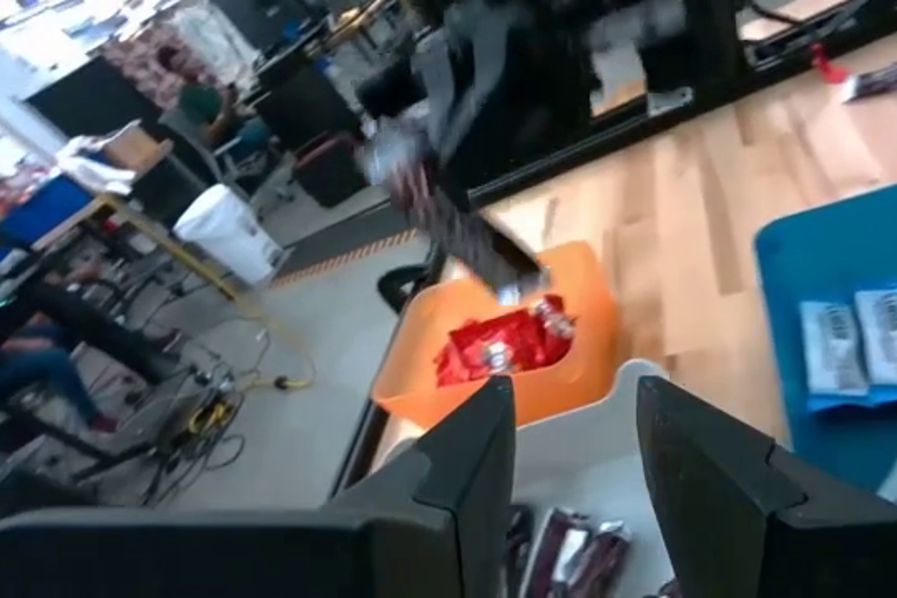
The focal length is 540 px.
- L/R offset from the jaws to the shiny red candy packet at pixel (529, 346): left 1 centimeter
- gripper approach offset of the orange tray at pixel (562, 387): 22 centimeters
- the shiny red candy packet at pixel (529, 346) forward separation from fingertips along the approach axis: 27 centimeters
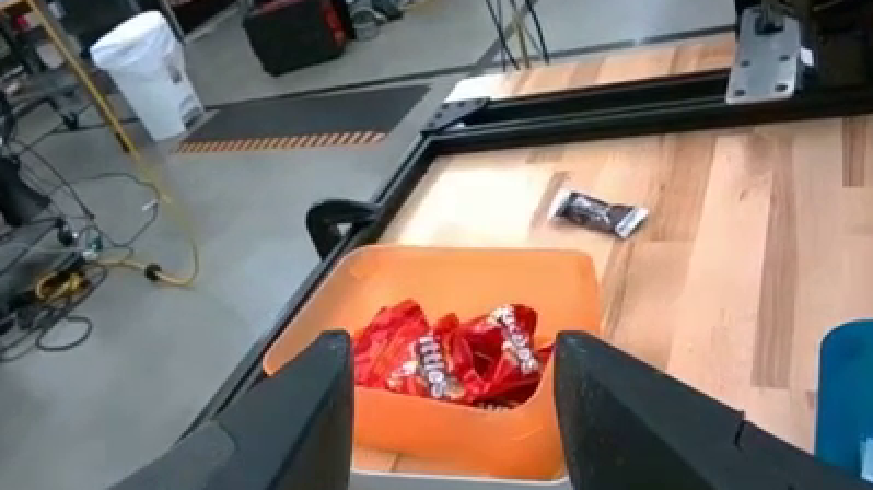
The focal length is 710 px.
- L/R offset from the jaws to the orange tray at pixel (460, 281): right 4 centimeters
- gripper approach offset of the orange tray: 34 centimeters
